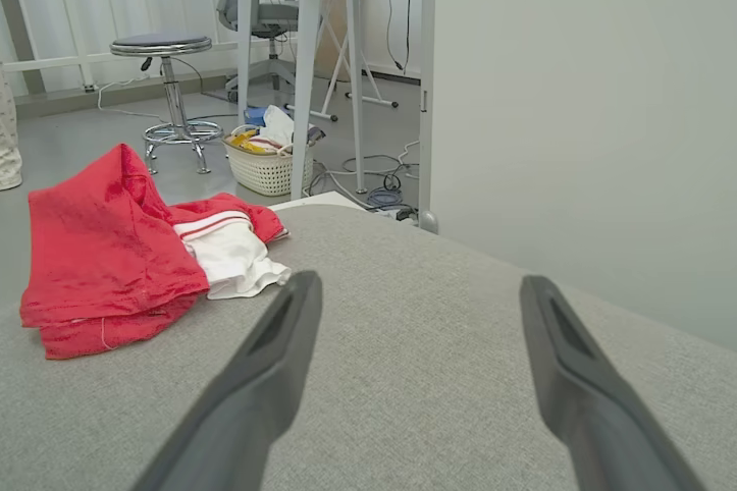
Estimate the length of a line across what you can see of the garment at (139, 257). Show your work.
True size: about 15.3 cm
Edge pixels: (78, 174), (182, 314)
Apparent size = sqrt((182 - 78)^2 + (314 - 174)^2) = 174 px
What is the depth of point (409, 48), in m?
2.764
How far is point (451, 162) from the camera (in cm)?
82.2
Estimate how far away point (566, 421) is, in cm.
8.0
